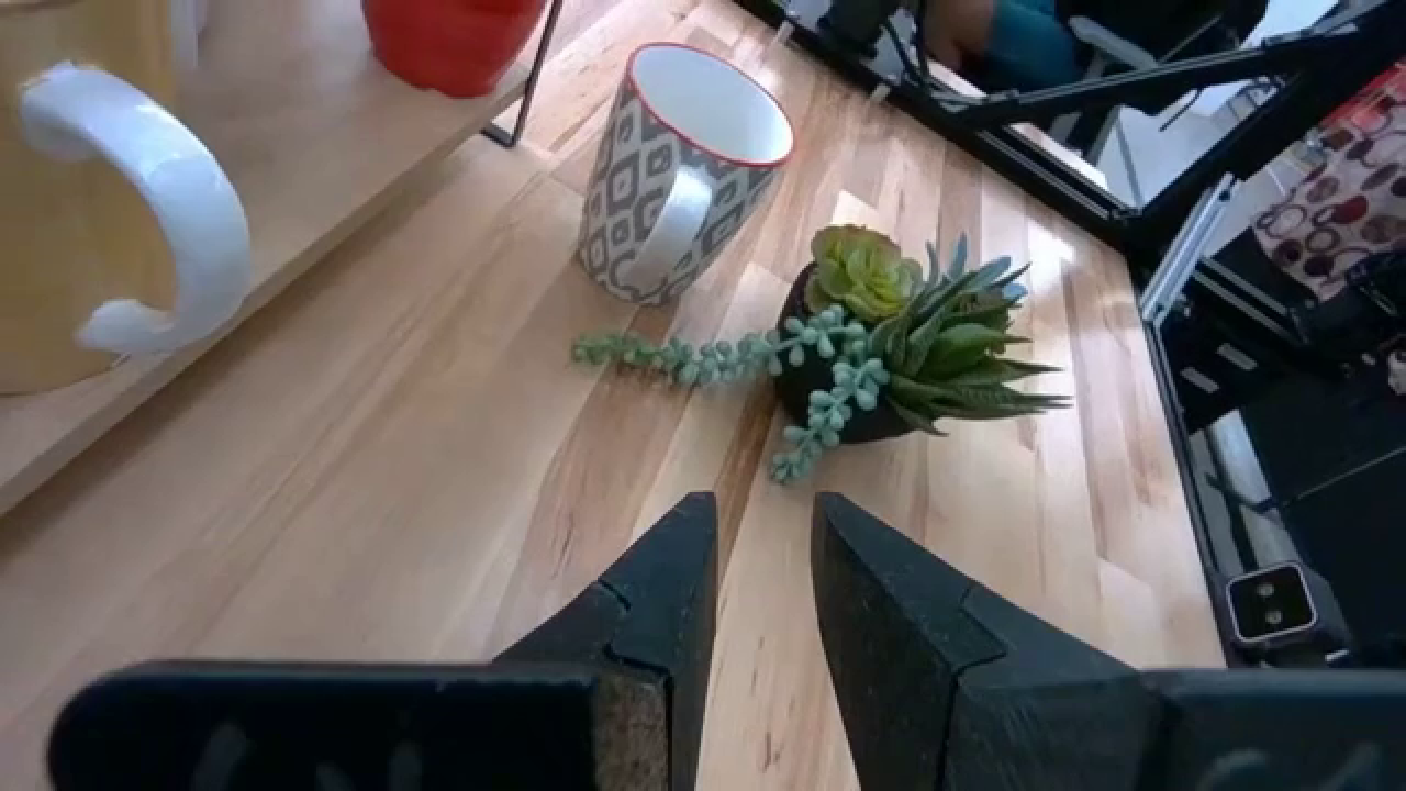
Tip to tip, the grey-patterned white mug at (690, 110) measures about 12.4cm.
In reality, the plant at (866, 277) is 5.3cm wide.
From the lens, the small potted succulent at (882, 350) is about 32.3cm away.
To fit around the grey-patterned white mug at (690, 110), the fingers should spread 7.6cm.
